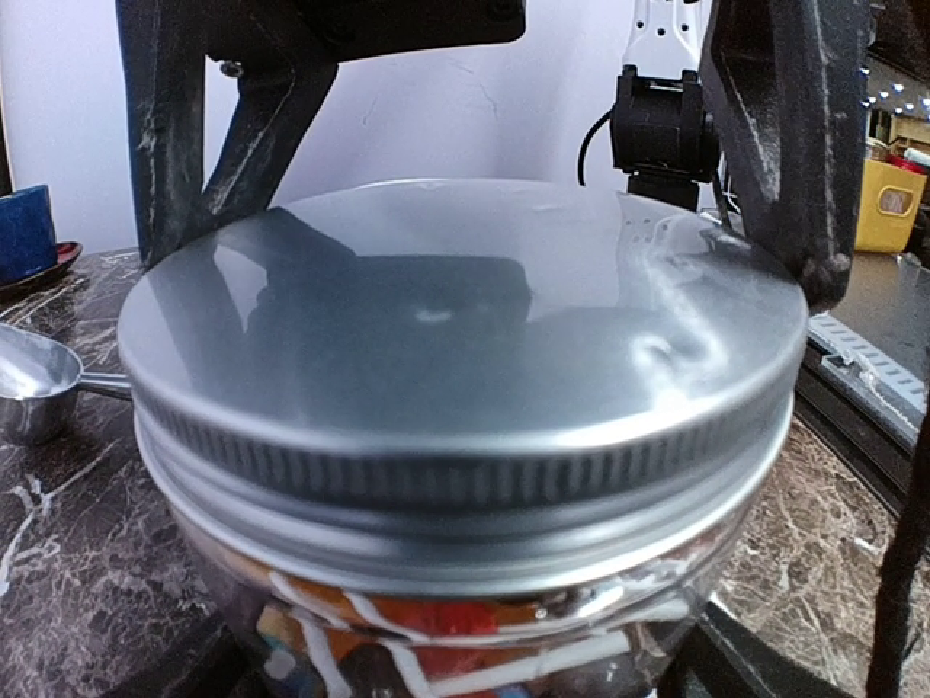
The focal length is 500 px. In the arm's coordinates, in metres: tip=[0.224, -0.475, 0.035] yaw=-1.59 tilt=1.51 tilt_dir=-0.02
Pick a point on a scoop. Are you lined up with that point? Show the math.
Scoop: at (44, 377)
Going straight down, the gripper lands at: (463, 675)
Offset right in the picture ≈ -0.199 m
Offset up in the picture ≈ 0.099 m
Picture right, in the arm's axes = (cos(yaw), sin(yaw)) = (cos(-1.59), sin(-1.59)) = (-0.019, -1.000)
Picture up, in the arm's axes = (-sin(yaw), cos(yaw)) = (1.000, -0.019)
Move = offset right · picture right + offset up · picture up = -0.199 · (-0.019, -1.000) + 0.099 · (1.000, -0.019) = (0.103, 0.197) m
Goal = tip + move = (0.224, -0.475) + (0.103, 0.197) = (0.327, -0.278) m
Distance to move = √(0.103² + 0.197²) = 0.222 m
Lined up (within 0.02 m)? 0.222 ≥ 0.02, so no
